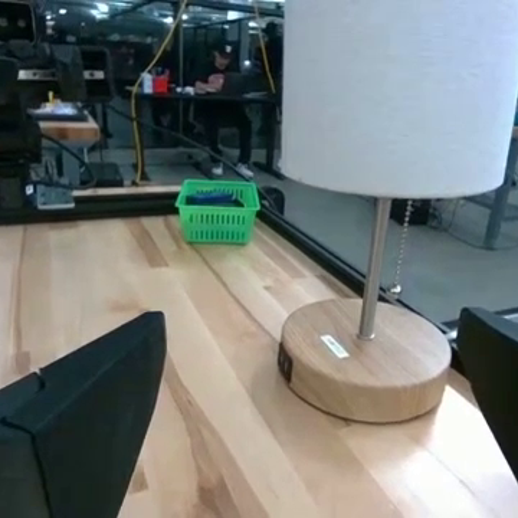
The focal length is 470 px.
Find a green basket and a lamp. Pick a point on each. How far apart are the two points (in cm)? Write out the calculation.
Green basket: at (210, 223), depth: about 64.2 cm
Lamp: at (405, 66), depth: about 24.9 cm
Offset in the image plane: about 16.8 cm
Depth offset = 64.2 - 24.9 = 39.3 cm
Distance = sqrt(offset in the image plane^2 + depth offset^2) = sqrt(16.8^2 + 39.3^2) = 42.7 cm
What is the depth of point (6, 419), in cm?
6.1
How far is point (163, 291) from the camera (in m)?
0.514
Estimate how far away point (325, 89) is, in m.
0.269
